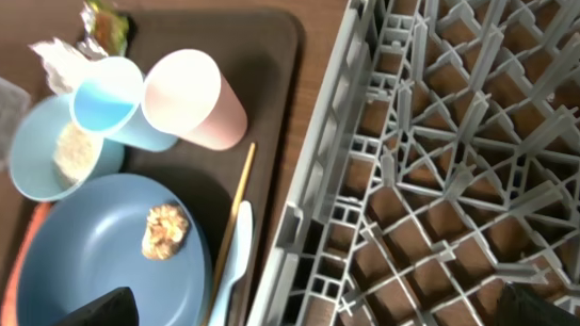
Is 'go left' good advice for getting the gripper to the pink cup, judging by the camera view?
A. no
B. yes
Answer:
B.
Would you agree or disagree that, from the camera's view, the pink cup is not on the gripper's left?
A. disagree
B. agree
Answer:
A.
